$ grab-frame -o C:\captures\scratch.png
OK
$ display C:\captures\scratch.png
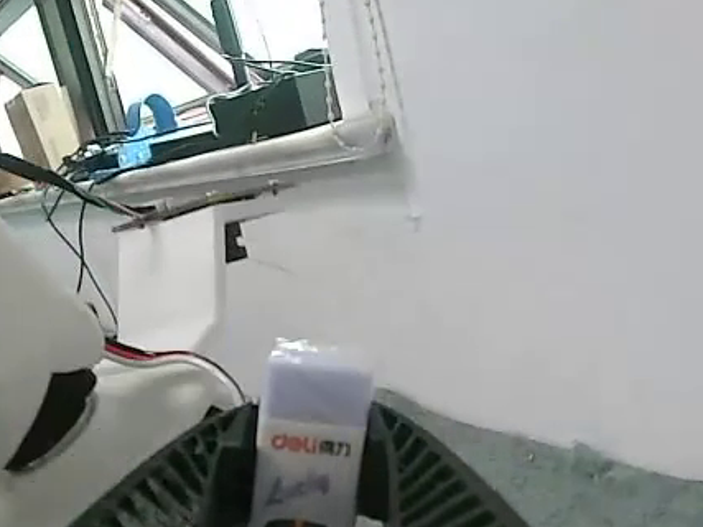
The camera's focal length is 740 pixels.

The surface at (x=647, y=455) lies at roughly 0.499 m from the camera.
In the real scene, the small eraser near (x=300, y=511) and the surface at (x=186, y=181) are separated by 0.752 m, point to point.
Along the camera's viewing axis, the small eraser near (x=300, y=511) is 0.118 m out.
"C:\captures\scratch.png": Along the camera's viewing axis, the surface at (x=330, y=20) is 0.613 m out.
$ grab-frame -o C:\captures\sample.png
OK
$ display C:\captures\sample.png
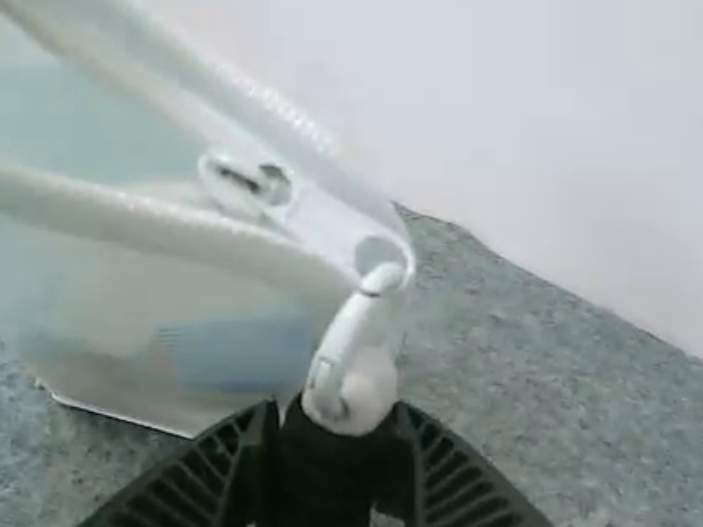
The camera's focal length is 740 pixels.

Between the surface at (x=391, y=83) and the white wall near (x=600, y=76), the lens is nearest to the white wall near (x=600, y=76).
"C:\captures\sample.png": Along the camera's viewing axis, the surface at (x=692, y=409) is 0.354 m out.
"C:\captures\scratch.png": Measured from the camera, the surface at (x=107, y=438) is 0.189 m away.
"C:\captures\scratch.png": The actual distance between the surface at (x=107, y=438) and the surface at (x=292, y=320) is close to 0.623 m.
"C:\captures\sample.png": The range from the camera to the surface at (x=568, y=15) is 0.392 m.
